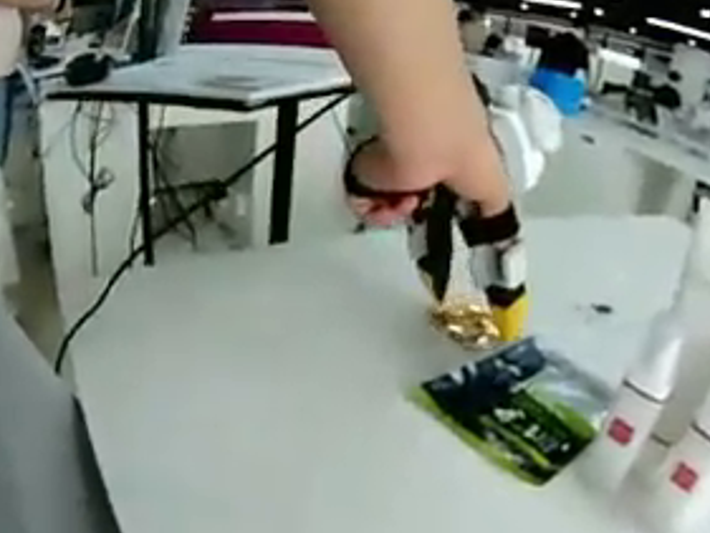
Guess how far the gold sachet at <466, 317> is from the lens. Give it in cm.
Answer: The camera is 44.8 cm from the gold sachet at <466, 317>.
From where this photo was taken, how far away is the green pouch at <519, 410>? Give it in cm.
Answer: Depth: 35.4 cm.
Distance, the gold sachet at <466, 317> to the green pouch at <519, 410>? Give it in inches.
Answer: 4.4 in
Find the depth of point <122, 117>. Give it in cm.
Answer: Roughly 162.6 cm.
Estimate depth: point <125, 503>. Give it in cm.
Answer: Roughly 24.8 cm.
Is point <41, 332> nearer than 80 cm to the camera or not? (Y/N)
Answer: N.
